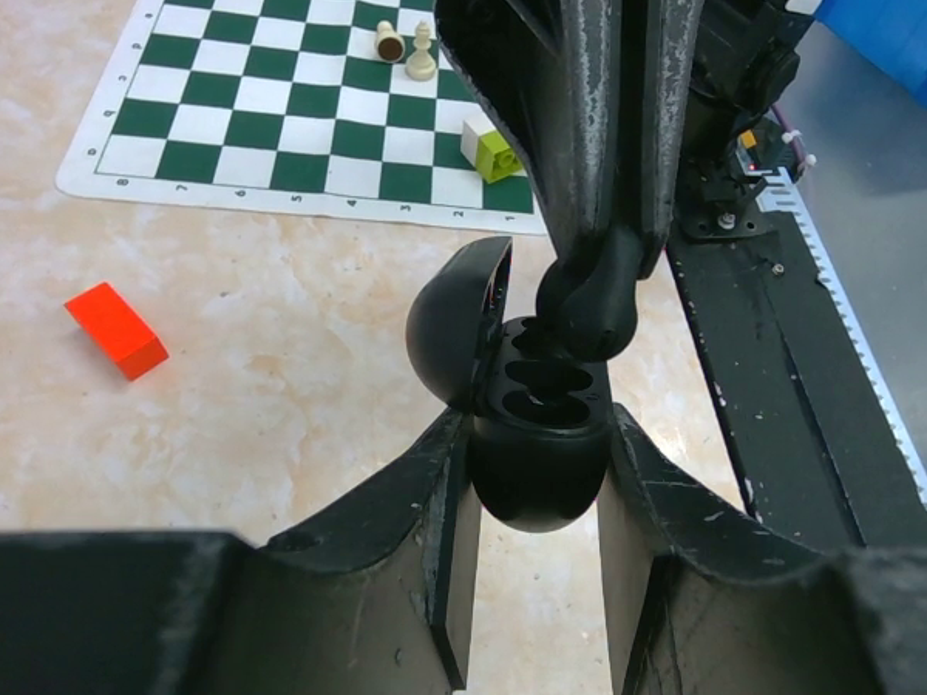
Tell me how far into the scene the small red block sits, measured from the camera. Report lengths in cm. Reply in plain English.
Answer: About 36.7 cm from the camera.
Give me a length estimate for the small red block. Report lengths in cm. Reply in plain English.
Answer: around 5.6 cm
